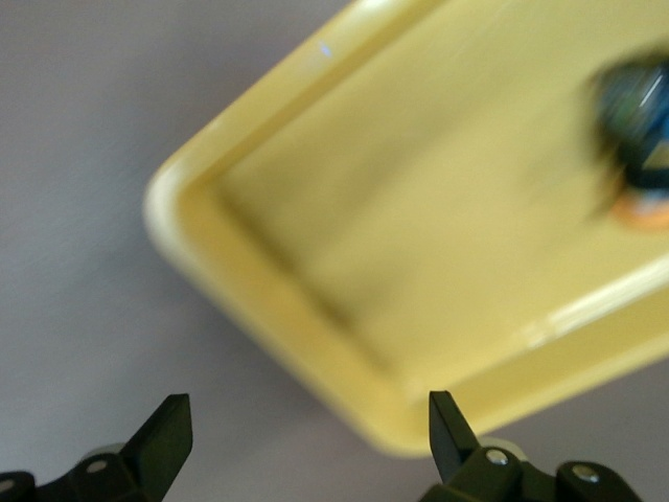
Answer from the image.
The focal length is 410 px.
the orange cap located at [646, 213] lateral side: right
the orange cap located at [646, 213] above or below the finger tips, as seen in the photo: above
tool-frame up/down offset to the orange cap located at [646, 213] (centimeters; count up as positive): 7.4
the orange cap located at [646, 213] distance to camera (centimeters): 20.0
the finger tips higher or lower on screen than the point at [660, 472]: higher
